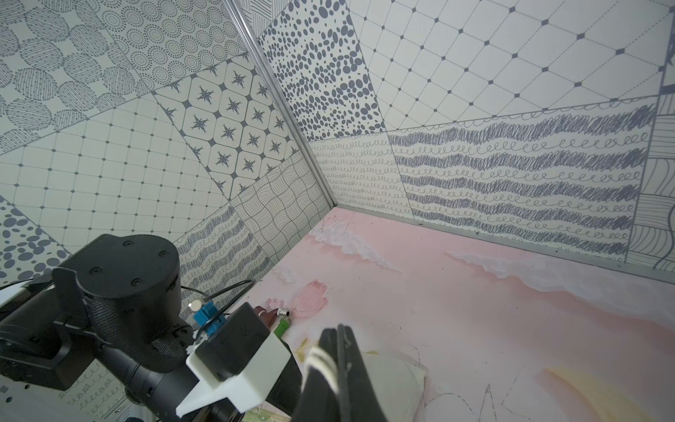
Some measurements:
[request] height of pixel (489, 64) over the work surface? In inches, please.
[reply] 13.5 inches
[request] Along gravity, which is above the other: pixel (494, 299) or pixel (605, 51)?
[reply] pixel (605, 51)
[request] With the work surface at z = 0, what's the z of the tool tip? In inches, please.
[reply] 14.6 inches
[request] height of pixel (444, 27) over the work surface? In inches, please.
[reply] 16.4 inches
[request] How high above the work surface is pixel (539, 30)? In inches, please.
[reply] 14.4 inches
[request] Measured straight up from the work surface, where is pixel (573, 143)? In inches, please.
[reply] 8.1 inches
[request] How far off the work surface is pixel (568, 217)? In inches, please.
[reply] 2.6 inches
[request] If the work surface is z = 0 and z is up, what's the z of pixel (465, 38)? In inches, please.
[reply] 15.4 inches
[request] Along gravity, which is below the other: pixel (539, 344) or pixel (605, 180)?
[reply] pixel (539, 344)
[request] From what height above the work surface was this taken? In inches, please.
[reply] 17.9 inches
